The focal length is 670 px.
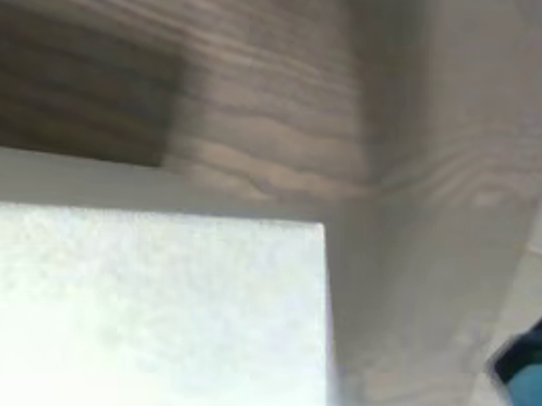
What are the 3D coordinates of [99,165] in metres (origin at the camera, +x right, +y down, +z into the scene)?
(-0.077, -0.017, 0.292)

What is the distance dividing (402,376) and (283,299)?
21.17 inches

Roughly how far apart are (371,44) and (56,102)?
0.881 feet

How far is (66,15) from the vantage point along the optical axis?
274 millimetres

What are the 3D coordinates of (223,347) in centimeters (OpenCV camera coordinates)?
(-1.8, 5.1, 23.9)

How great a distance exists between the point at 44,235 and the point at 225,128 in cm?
22.5

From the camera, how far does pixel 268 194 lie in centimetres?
44.2

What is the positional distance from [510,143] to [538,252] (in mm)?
241

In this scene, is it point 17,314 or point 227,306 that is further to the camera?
point 227,306

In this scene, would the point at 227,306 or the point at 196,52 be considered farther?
the point at 196,52

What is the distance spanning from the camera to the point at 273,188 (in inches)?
17.48

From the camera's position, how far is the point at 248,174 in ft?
1.364

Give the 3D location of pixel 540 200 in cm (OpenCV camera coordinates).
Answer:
(33.8, -0.2, 95.8)

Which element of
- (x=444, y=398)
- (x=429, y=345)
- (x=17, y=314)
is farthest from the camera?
(x=444, y=398)

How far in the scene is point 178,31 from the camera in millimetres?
331

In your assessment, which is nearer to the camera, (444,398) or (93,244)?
(93,244)

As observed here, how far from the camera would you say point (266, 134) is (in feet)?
1.376

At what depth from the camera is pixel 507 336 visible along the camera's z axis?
3.235ft

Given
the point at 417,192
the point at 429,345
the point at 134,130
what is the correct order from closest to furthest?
the point at 134,130 → the point at 417,192 → the point at 429,345

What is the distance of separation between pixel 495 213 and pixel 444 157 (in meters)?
0.206

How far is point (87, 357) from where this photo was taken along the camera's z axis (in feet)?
0.619

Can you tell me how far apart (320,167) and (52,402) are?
329 mm

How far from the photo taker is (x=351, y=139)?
507mm
